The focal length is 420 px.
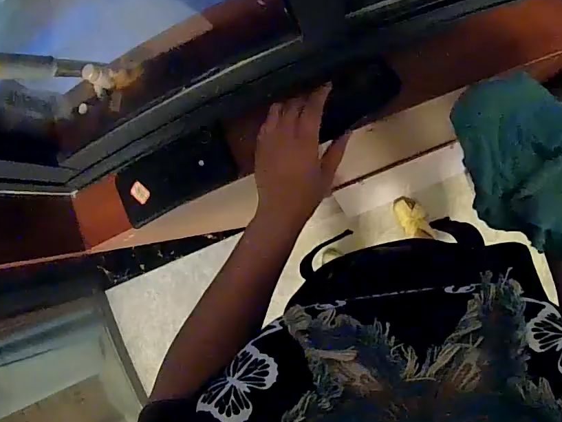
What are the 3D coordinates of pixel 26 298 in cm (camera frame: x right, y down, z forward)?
(-93.7, 31.6, 131.0)

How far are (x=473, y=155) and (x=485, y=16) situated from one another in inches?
7.31

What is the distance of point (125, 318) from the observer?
167.2cm

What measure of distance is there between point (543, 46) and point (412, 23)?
184 millimetres

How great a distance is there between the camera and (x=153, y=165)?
20.42 inches

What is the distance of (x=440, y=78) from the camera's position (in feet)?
1.486

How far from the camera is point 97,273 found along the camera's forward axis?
1.576 meters

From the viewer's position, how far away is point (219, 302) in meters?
0.422

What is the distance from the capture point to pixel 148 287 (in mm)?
1640

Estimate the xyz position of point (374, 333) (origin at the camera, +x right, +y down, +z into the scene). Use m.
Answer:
(0.050, 0.067, 0.221)

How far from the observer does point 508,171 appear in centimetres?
38.3

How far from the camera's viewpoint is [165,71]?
53.0 cm

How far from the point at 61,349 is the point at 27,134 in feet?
4.183

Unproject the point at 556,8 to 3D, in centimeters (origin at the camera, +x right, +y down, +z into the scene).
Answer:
(34.6, -26.6, 41.4)

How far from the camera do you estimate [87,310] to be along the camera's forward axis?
1.558 meters
